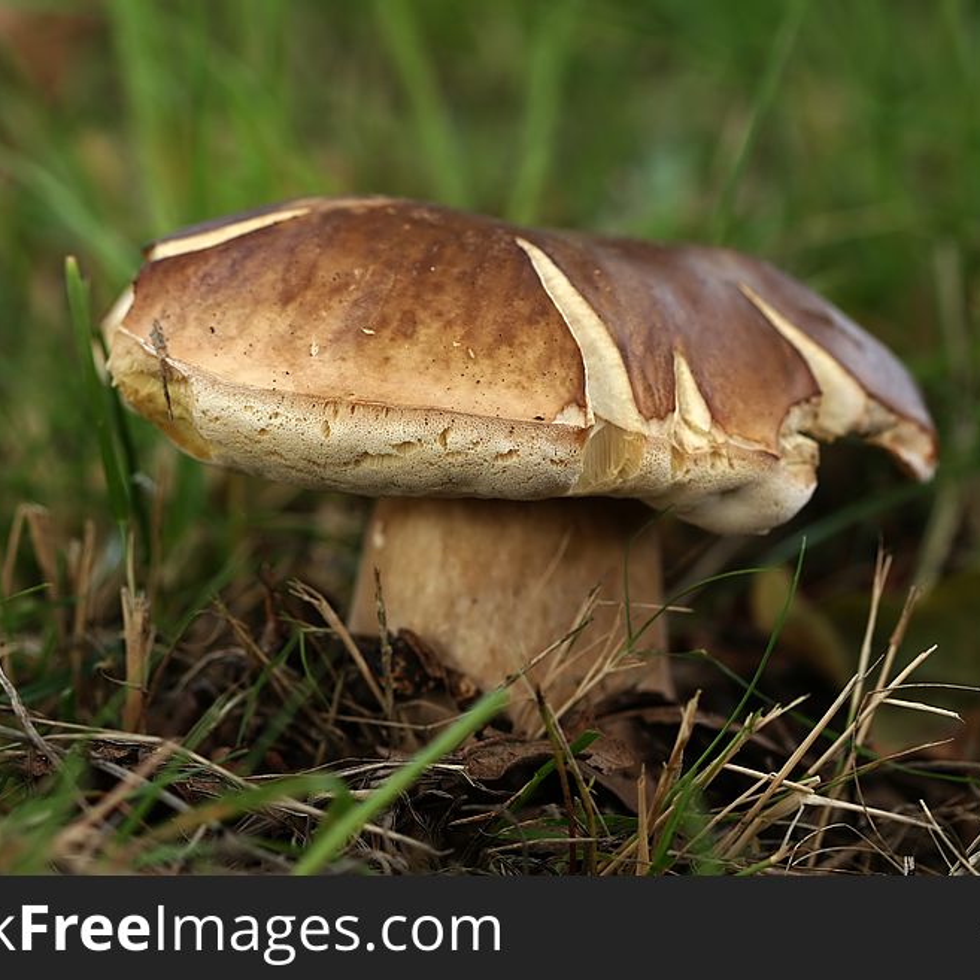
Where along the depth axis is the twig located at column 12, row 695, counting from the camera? Approximately 27.1 cm.
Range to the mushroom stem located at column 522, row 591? Approximately 32.0 cm.
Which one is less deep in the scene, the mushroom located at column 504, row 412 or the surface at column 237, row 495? The mushroom located at column 504, row 412.
